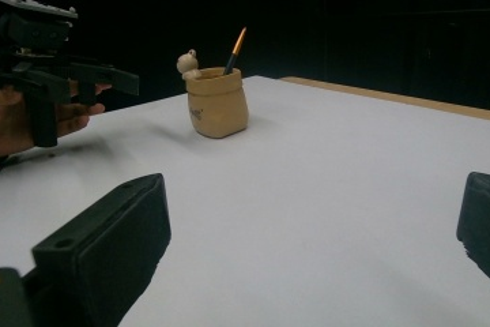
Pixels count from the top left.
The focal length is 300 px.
The width of the cup @ (217, 97) is 0.072 m.
In the real scene, the pencil @ (229, 71) and the cup @ (217, 97) are separated by 0.049 m, point to point.
